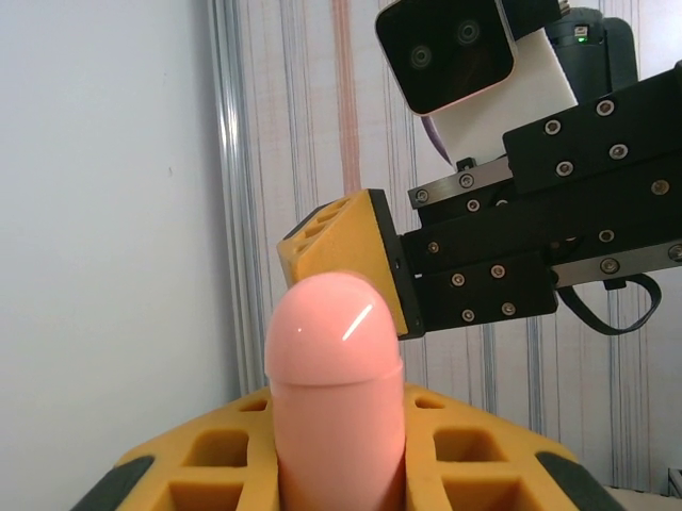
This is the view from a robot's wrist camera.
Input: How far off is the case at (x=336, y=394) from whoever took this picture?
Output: The case at (x=336, y=394) sits about 0.056 metres away.
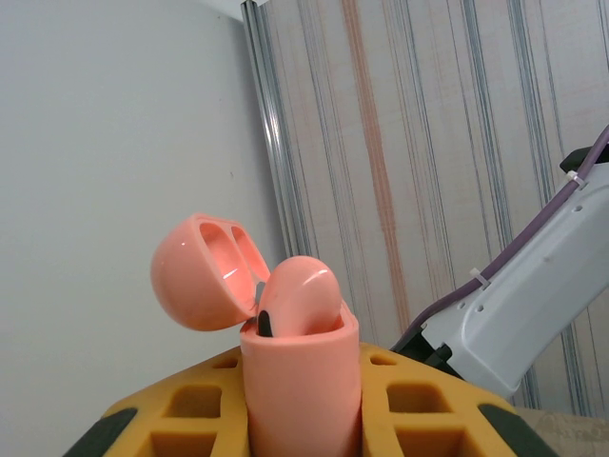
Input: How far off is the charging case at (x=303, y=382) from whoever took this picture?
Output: The charging case at (x=303, y=382) sits about 0.056 metres away.
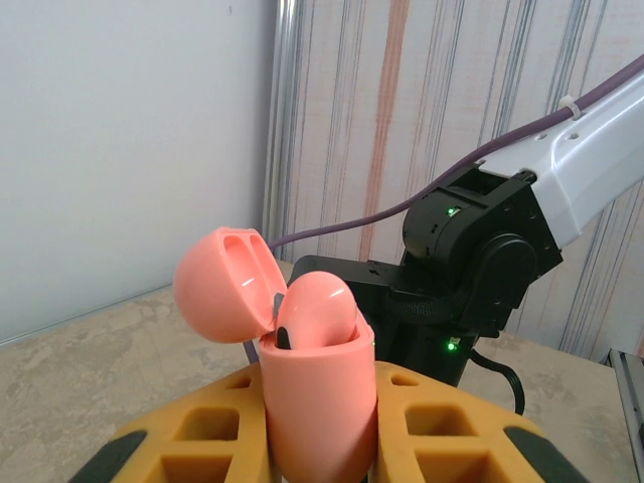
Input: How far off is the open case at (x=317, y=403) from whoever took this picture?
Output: The open case at (x=317, y=403) sits about 0.066 metres away.
